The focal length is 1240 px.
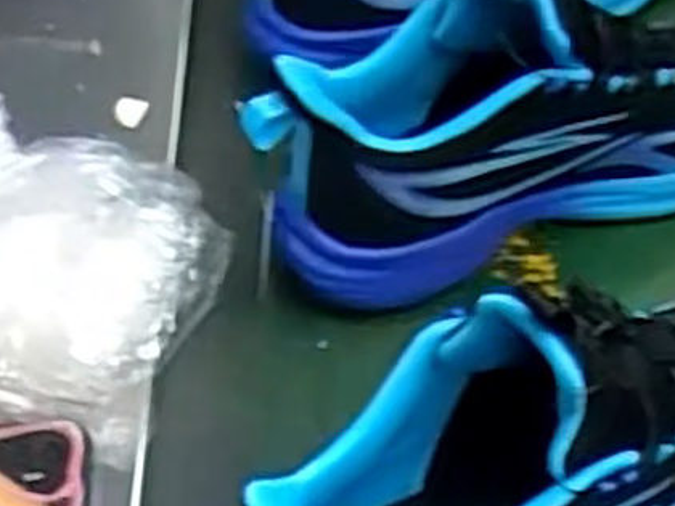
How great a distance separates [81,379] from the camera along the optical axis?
20.37 inches

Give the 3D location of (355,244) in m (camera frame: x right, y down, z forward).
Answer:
(0.008, -0.004, 0.566)

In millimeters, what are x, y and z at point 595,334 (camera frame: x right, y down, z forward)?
(82, 26, 397)

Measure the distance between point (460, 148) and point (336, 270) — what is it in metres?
0.086

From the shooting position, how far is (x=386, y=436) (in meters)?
0.454

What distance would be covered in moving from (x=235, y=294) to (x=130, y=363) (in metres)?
0.086

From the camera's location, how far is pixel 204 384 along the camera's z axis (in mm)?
569

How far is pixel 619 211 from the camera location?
2.038 ft

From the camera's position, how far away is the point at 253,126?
20.71 inches

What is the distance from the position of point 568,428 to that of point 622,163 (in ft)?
0.750

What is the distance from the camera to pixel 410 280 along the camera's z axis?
0.580 metres

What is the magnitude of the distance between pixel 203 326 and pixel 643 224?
22.8 centimetres

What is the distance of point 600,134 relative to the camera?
56.6 centimetres

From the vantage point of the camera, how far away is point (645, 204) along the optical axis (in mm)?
622

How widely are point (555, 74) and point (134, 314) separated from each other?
0.677ft

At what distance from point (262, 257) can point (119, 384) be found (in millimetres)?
98

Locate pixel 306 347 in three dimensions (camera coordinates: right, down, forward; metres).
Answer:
(-0.015, 0.045, 0.582)

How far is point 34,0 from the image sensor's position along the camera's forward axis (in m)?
0.738
